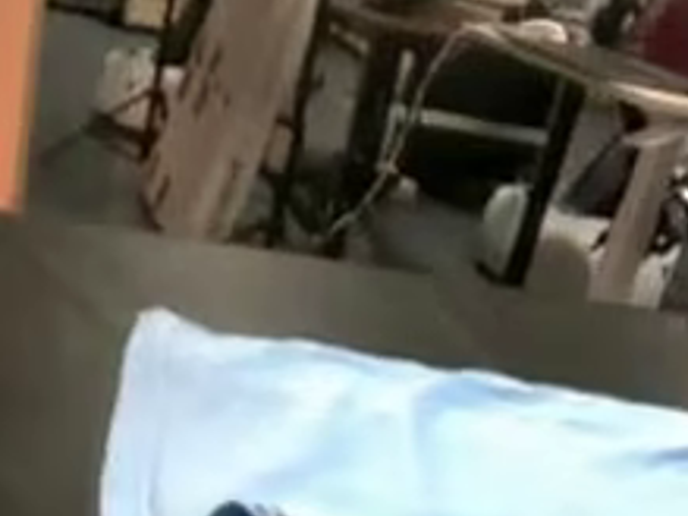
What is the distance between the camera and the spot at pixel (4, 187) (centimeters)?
144.2
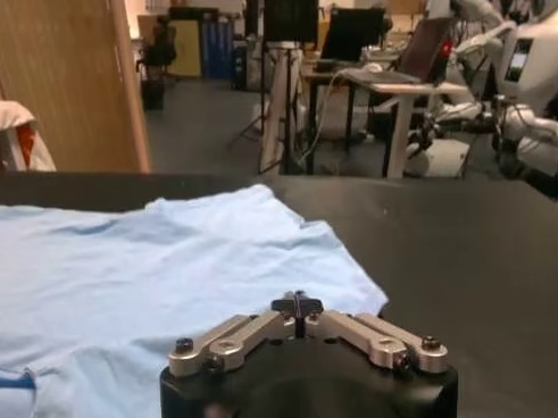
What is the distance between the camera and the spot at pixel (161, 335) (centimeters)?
27.7
